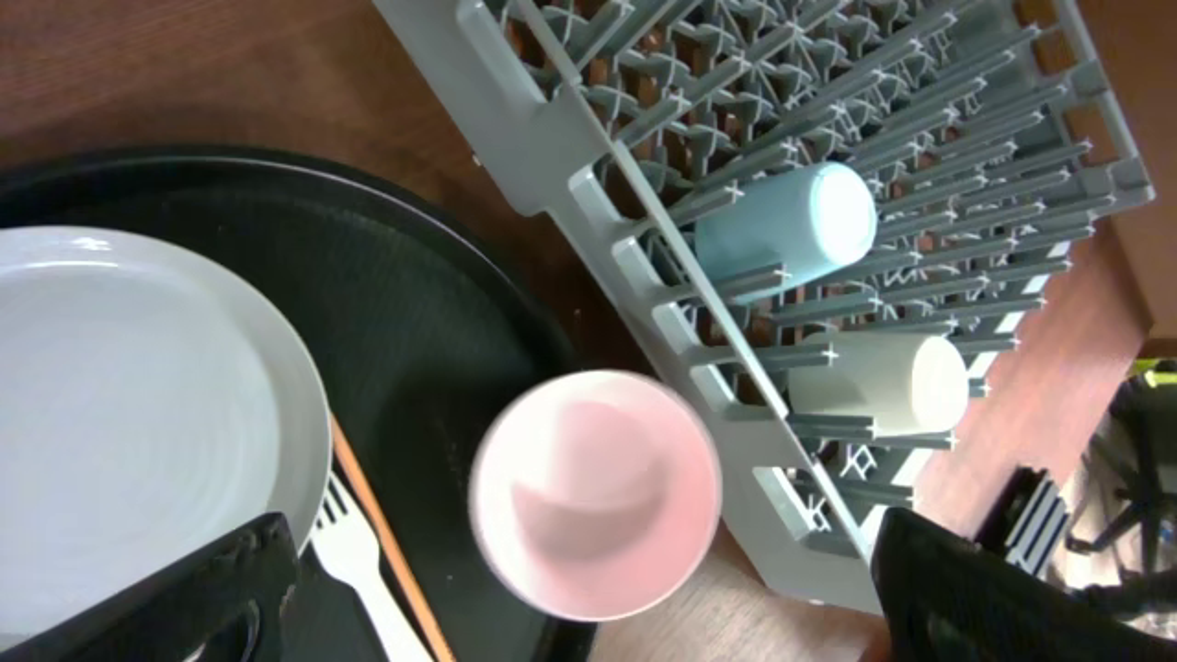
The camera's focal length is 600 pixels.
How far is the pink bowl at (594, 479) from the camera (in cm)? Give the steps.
Real span ≈ 12.1 cm
Opposite edges: (469, 496), (719, 496)
Span in pixels = 719 − 469 = 250 px
Distance from the camera = focal length × real span ÷ span in pixels = 600 × 12.1 ÷ 250 = 29.0 cm
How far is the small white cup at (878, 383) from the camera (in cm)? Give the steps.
Real span ≈ 6.2 cm
Opposite edges: (878, 333), (878, 434)
Span in pixels = 434 − 333 = 101 px
Distance from the camera = focal length × real span ÷ span in pixels = 600 × 6.2 ÷ 101 = 36.8 cm
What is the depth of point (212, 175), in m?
0.273
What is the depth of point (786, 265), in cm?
33.2
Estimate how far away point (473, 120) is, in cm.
32.7
